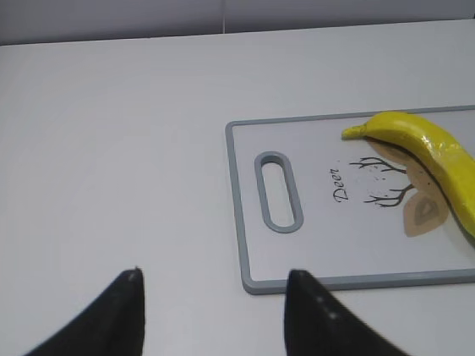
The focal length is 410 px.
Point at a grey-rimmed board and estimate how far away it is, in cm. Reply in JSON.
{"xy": [306, 152], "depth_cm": 48.0}
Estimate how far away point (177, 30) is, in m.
0.667
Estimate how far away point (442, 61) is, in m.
0.576
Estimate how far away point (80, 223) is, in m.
0.438
